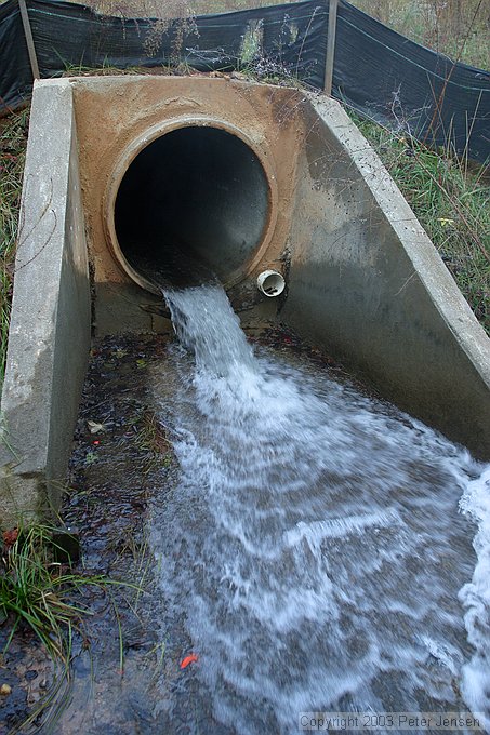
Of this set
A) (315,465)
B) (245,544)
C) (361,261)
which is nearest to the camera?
(245,544)

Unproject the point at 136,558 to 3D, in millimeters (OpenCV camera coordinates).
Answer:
(-555, 980, 2846)

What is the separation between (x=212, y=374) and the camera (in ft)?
16.0

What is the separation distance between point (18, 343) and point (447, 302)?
2795mm

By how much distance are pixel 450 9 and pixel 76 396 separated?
22.8ft

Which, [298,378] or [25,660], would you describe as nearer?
[25,660]

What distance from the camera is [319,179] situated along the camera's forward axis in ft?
16.8

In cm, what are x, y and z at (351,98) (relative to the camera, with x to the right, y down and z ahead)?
(116, -294, 606)

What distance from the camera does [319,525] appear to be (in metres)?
3.19

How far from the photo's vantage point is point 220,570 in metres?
2.85

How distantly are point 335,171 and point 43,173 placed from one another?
2.47 metres

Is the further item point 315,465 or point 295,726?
point 315,465

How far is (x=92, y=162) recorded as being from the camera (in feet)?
15.8

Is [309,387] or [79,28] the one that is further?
[79,28]

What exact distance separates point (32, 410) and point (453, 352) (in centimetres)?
265

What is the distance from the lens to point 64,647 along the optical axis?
234cm

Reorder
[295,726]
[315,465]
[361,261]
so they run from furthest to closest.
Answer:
[361,261] → [315,465] → [295,726]

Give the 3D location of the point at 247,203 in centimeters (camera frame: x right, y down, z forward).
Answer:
(2, -172, 581)

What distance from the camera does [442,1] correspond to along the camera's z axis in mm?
7137

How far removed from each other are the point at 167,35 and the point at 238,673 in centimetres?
592

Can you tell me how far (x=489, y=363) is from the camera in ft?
11.7

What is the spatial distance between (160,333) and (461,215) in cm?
292

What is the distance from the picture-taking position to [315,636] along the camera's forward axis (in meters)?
2.54
